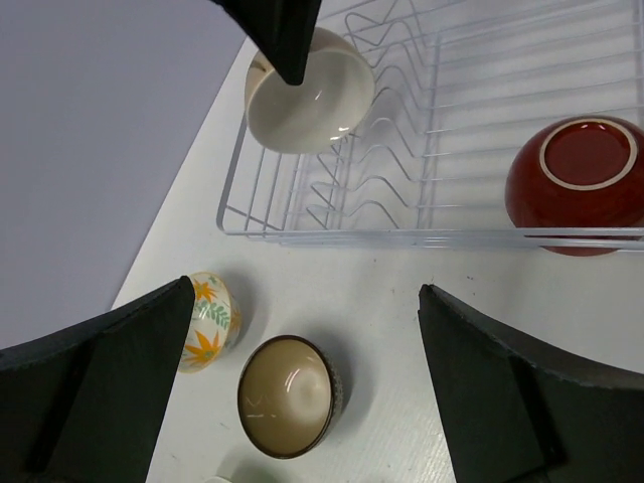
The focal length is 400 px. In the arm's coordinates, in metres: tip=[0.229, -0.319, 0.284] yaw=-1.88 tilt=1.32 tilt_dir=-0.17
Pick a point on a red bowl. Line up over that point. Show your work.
Red bowl: at (576, 176)
Spot straight below the gripper: (455, 363)
Offset right in the image ~ 0.120 m
Offset up in the image ~ 0.115 m
Image right, in the arm's axes = (cos(yaw), sin(yaw)) = (cos(-1.88), sin(-1.88)) = (-0.304, -0.953)
Image up, in the arm's axes = (-sin(yaw), cos(yaw)) = (0.953, -0.304)
Move = offset right * image right + offset up * image up = 0.120 * (-0.304, -0.953) + 0.115 * (0.953, -0.304) = (0.073, -0.149) m
New position = tip + move = (0.229, -0.319) + (0.073, -0.149) = (0.302, -0.468) m
Distance to move = sqrt(0.073**2 + (-0.149)**2) = 0.166 m
Lined up before the move (within 0.02 m)? 0.166 >= 0.02, so no
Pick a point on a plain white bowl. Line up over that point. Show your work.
Plain white bowl: at (292, 120)
Spot straight below the gripper: (455, 363)
Offset right in the image ~ -0.091 m
Offset up in the image ~ 0.206 m
Image right, in the arm's axes = (cos(yaw), sin(yaw)) = (cos(-1.88), sin(-1.88)) = (-0.304, -0.953)
Image up, in the arm's axes = (-sin(yaw), cos(yaw)) = (0.953, -0.304)
Move = offset right * image right + offset up * image up = -0.091 * (-0.304, -0.953) + 0.206 * (0.953, -0.304) = (0.224, 0.024) m
New position = tip + move = (0.229, -0.319) + (0.224, 0.024) = (0.453, -0.295) m
Distance to move = sqrt(0.224**2 + 0.024**2) = 0.225 m
Lined up before the move (within 0.02 m)? 0.225 >= 0.02, so no
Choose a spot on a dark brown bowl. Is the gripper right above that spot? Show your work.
Dark brown bowl: at (289, 392)
Spot straight below the gripper: (455, 363)
Offset right in the image ~ -0.177 m
Offset up in the image ~ -0.024 m
Image right, in the arm's axes = (cos(yaw), sin(yaw)) = (cos(-1.88), sin(-1.88)) = (-0.304, -0.953)
Image up, in the arm's axes = (-sin(yaw), cos(yaw)) = (0.953, -0.304)
Move = offset right * image right + offset up * image up = -0.177 * (-0.304, -0.953) + (-0.024) * (0.953, -0.304) = (0.031, 0.176) m
New position = tip + move = (0.229, -0.319) + (0.031, 0.176) = (0.260, -0.143) m
Distance to move = sqrt(0.031**2 + 0.176**2) = 0.179 m
Lined up (within 0.02 m)? 0.179 >= 0.02, so no
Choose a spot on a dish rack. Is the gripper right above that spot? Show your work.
Dish rack: at (475, 74)
Spot straight below the gripper: (455, 363)
Offset right in the image ~ 0.064 m
Offset up in the image ~ 0.314 m
Image right, in the arm's axes = (cos(yaw), sin(yaw)) = (cos(-1.88), sin(-1.88)) = (-0.304, -0.953)
Image up, in the arm's axes = (-sin(yaw), cos(yaw)) = (0.953, -0.304)
Move = offset right * image right + offset up * image up = 0.064 * (-0.304, -0.953) + 0.314 * (0.953, -0.304) = (0.280, -0.156) m
New position = tip + move = (0.229, -0.319) + (0.280, -0.156) = (0.509, -0.475) m
Distance to move = sqrt(0.280**2 + (-0.156)**2) = 0.321 m
Lined up (within 0.02 m)? 0.321 >= 0.02, so no
